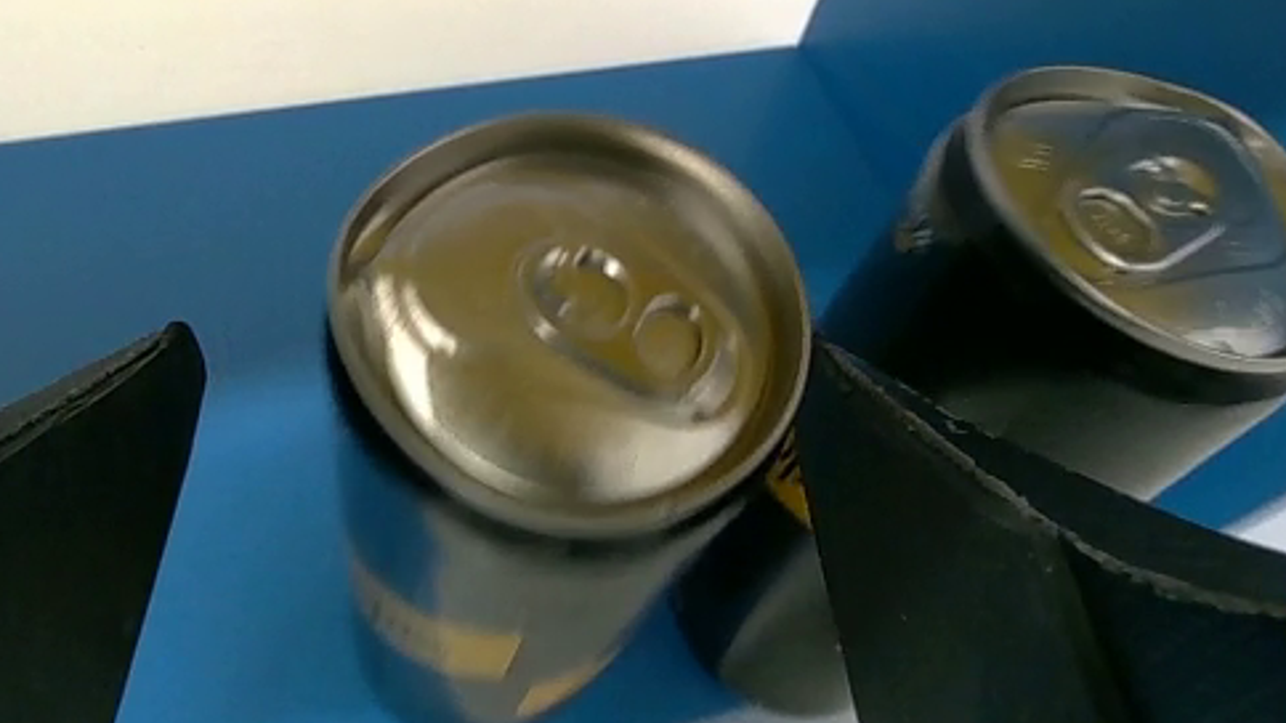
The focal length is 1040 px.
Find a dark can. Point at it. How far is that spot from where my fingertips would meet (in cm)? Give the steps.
Where the fingertips would meet: at (494, 361), depth ≈ 14.9 cm
Dark can: at (572, 325), depth ≈ 11.6 cm
Forward = object depth − fingertip depth = 11.6 − 14.9 = -3.3 cm
Right of the fingertips ≈ 1.0 cm
Down from the fingertips ≈ -0.8 cm
Total distance = √(forward² + right² + down²) = √((-3.3)² + 1.0² + (-0.8)²) = 3.5 cm
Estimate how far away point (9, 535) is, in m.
0.097
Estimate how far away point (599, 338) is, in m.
0.115
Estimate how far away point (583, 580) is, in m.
0.115
